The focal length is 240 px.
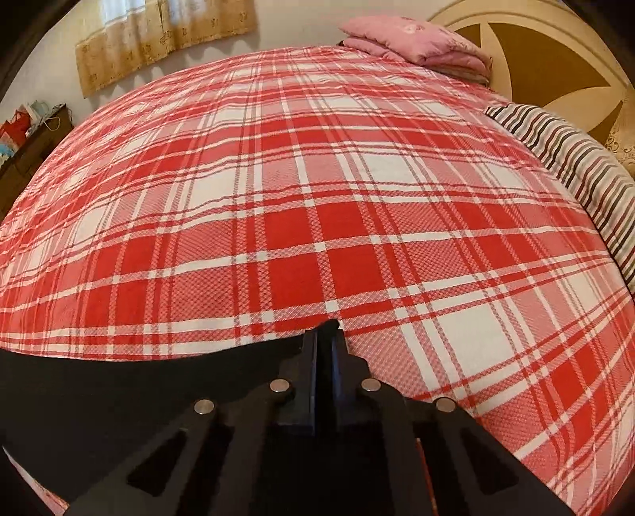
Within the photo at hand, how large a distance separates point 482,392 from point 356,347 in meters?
0.08

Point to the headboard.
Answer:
[536, 52]

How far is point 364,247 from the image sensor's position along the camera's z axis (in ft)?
0.54

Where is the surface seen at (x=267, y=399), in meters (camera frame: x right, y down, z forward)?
(-0.017, 0.042, 0.072)

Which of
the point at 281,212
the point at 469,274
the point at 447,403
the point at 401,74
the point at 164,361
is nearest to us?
the point at 447,403

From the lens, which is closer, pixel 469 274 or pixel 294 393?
pixel 294 393

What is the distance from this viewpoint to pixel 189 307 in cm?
14.0

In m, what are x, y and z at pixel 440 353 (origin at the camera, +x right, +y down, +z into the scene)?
(0.069, 0.046, 0.122)

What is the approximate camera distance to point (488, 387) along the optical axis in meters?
0.10

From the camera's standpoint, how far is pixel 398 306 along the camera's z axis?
14.1cm

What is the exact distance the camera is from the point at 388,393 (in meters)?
0.07

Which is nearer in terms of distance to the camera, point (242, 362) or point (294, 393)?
point (294, 393)

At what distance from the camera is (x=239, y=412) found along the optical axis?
0.07m

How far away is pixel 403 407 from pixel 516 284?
0.15 meters

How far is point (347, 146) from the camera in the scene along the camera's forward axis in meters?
0.23

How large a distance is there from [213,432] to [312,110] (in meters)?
0.34

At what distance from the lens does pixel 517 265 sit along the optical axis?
154 millimetres

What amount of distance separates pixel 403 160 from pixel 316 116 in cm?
13.4
